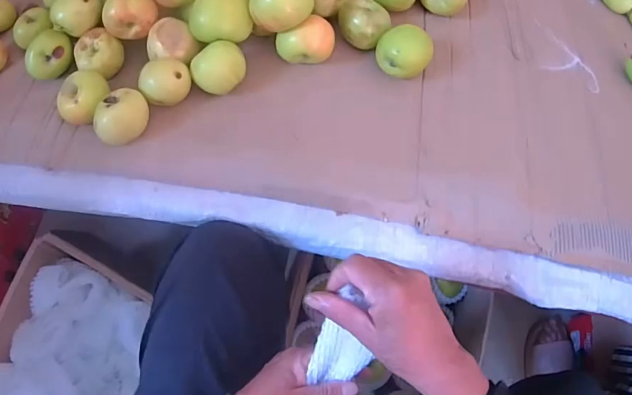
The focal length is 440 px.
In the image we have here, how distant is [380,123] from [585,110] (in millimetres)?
300

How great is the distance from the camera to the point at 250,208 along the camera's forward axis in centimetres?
43.3

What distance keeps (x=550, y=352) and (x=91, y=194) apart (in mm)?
846

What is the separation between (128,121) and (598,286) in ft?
1.761

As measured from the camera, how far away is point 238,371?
1.188ft

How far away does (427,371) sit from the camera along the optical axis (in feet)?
0.965

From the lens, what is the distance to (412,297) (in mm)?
294

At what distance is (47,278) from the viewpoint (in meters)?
0.573

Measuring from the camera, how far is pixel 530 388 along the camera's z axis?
0.439 m

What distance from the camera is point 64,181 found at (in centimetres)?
43.7

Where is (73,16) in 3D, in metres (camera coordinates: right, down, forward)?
(-0.283, -0.230, 0.444)

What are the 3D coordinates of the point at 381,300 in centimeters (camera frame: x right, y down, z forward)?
(4.5, 7.0, 29.5)

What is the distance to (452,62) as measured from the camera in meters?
0.523

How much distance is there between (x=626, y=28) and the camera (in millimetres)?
604

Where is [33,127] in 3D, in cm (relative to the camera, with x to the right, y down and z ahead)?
(-34.4, -9.8, 46.0)
